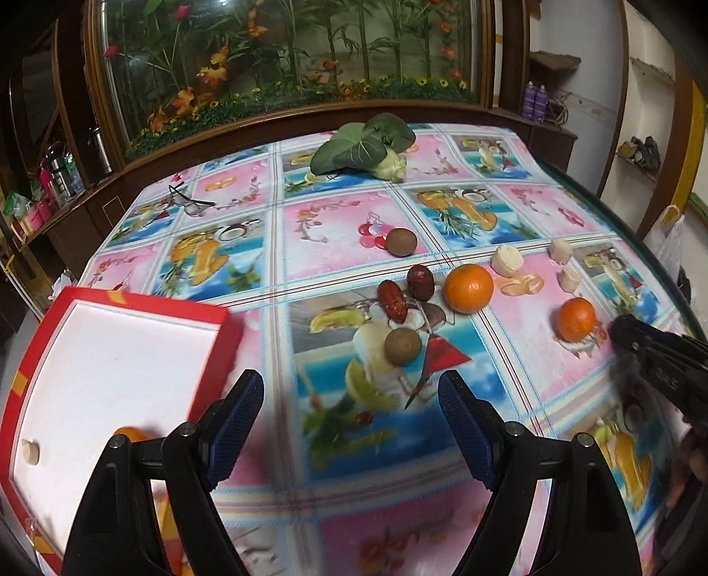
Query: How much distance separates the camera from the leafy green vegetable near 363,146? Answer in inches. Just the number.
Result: 11.5
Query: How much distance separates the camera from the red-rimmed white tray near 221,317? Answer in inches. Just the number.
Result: 6.1
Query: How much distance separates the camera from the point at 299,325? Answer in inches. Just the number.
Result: 7.0
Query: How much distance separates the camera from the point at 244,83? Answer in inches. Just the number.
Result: 31.0
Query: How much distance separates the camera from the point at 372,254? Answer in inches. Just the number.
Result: 8.7
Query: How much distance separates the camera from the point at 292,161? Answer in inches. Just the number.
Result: 14.0
